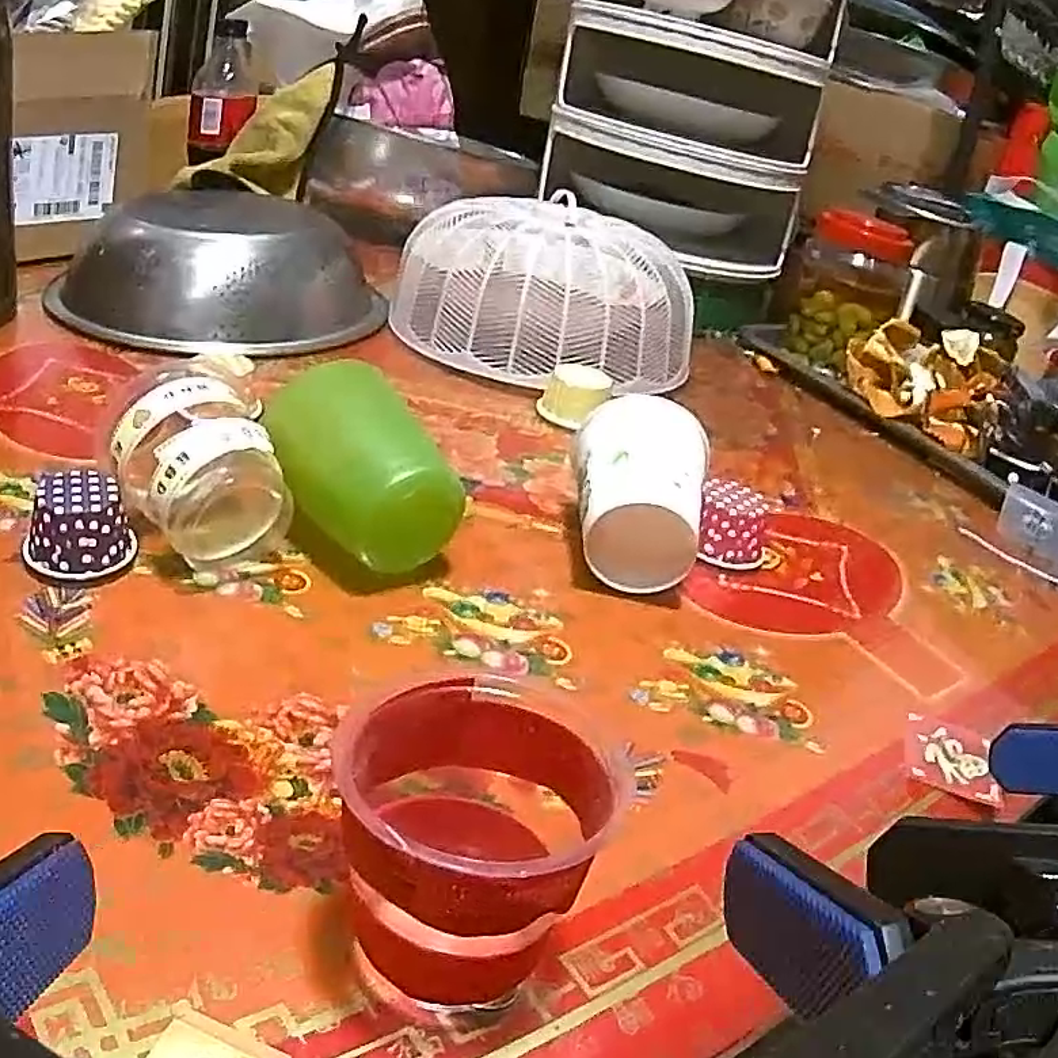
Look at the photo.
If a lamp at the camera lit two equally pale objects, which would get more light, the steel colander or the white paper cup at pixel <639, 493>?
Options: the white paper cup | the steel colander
the white paper cup
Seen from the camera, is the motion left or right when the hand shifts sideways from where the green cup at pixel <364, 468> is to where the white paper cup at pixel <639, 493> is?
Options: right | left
right
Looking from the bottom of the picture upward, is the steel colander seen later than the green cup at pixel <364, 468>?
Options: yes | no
yes
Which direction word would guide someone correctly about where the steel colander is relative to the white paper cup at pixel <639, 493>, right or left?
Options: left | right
left
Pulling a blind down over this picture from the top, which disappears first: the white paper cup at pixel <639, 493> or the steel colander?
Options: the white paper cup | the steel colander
the steel colander
